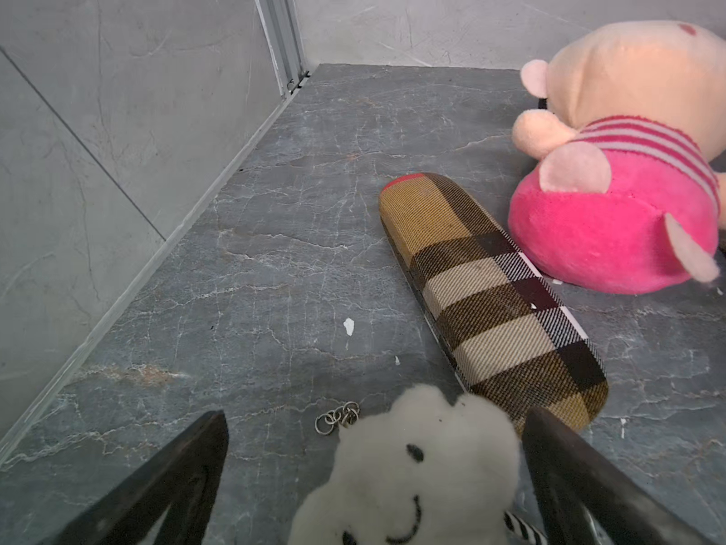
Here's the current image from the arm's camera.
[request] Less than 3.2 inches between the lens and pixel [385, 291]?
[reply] no
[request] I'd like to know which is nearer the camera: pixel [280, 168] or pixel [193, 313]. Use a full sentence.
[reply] Between pixel [280, 168] and pixel [193, 313], the lens is nearest to pixel [193, 313].
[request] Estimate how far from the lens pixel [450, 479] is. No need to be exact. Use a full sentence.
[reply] The distance from the camera to pixel [450, 479] is 4 inches.
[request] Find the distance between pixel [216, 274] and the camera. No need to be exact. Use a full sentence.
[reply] Pixel [216, 274] sits 9 inches from the camera.
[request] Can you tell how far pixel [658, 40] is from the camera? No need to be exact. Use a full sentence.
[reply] The distance between the lens and pixel [658, 40] is 6 inches.
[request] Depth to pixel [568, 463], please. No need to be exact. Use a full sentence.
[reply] The distance from the camera to pixel [568, 463] is 3 inches.
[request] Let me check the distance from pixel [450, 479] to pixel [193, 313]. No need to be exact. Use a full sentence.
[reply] In the real scene, pixel [450, 479] and pixel [193, 313] are separated by 7 inches, point to point.
